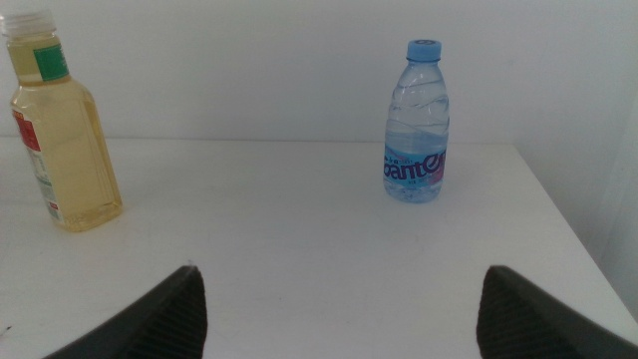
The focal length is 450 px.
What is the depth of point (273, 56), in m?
0.59
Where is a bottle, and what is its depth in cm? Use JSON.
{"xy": [417, 124], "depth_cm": 44.4}
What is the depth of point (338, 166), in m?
0.58
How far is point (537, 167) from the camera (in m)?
0.64
